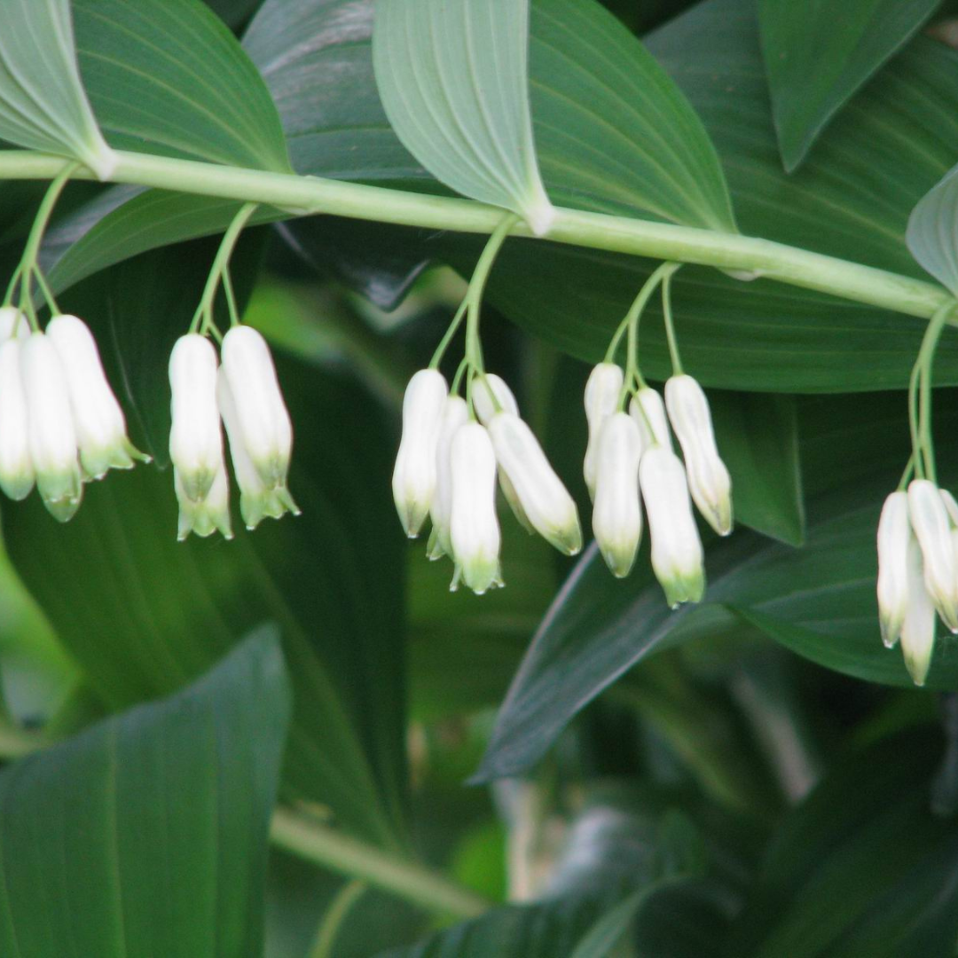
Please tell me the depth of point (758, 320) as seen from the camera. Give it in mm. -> ~238 millimetres
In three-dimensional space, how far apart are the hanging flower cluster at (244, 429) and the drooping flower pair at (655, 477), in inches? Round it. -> ~2 inches
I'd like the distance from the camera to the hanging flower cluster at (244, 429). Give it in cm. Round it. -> ~20 centimetres
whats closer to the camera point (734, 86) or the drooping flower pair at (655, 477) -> the drooping flower pair at (655, 477)
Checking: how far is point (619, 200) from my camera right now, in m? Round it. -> ~0.23 metres
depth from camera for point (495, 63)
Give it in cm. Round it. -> ~20 centimetres
